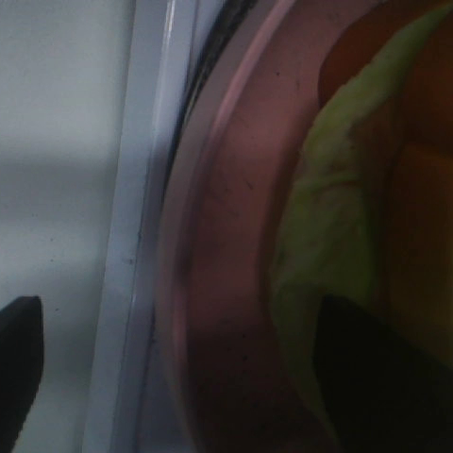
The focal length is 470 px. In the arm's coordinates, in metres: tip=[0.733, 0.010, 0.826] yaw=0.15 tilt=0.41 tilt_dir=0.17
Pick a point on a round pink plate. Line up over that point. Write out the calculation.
Round pink plate: pixel (237, 403)
Going straight down, the gripper lands at: (140, 275)
Offset right in the picture: about 0.028 m
Offset up in the picture: about -0.048 m
Picture right, in the arm's axes = (cos(yaw), sin(yaw)) = (cos(0.15), sin(0.15)) = (0.989, 0.149)
Picture up, in the arm's axes = (-sin(yaw), cos(yaw)) = (-0.149, 0.989)
Move = offset right * picture right + offset up * picture up = 0.028 * (0.989, 0.149) + (-0.048) * (-0.149, 0.989) = (0.035, -0.043) m
New position = tip + move = (0.733, 0.010) + (0.035, -0.043) = (0.768, -0.033) m
Distance to move = sqrt(0.035^2 + (-0.043)^2) = 0.055 m
Lined up already (within 0.02 m)? 0.055 >= 0.02, so no
